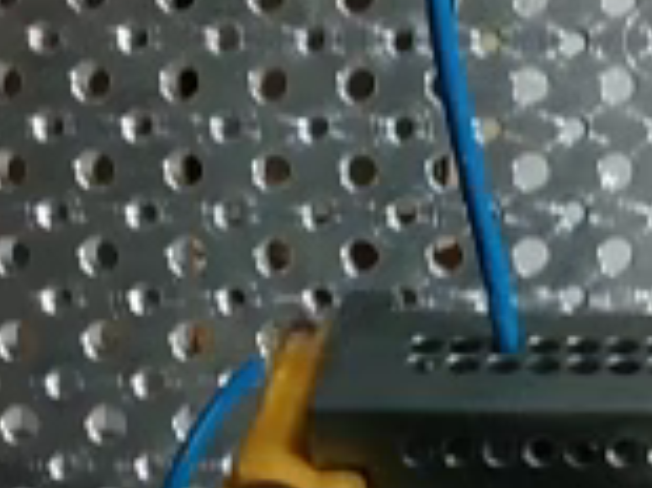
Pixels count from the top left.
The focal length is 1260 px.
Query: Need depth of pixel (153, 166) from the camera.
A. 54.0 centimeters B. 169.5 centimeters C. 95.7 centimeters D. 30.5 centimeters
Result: D. 30.5 centimeters
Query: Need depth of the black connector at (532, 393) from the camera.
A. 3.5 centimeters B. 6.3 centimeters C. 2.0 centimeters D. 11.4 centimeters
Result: D. 11.4 centimeters
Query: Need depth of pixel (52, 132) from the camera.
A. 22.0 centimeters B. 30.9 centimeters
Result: B. 30.9 centimeters
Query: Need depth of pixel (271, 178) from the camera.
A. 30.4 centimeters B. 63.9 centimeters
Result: A. 30.4 centimeters
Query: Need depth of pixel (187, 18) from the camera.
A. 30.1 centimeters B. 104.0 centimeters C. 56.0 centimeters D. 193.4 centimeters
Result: A. 30.1 centimeters
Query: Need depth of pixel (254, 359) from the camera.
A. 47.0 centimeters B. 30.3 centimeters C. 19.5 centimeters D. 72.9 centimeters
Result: B. 30.3 centimeters
